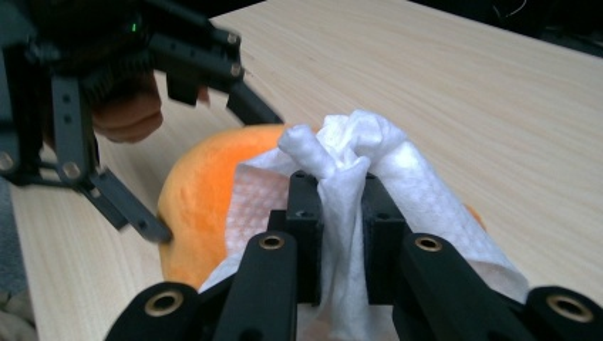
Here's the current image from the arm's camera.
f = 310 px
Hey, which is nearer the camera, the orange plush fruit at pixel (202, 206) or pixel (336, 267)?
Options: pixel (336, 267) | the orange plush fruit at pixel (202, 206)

pixel (336, 267)

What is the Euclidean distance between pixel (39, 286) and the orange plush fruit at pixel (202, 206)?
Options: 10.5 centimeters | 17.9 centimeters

17.9 centimeters

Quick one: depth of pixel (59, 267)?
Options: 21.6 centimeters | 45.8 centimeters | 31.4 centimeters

21.6 centimeters

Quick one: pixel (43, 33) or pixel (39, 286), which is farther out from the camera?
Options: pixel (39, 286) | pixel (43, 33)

pixel (39, 286)

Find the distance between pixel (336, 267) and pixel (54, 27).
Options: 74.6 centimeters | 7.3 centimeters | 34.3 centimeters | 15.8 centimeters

15.8 centimeters

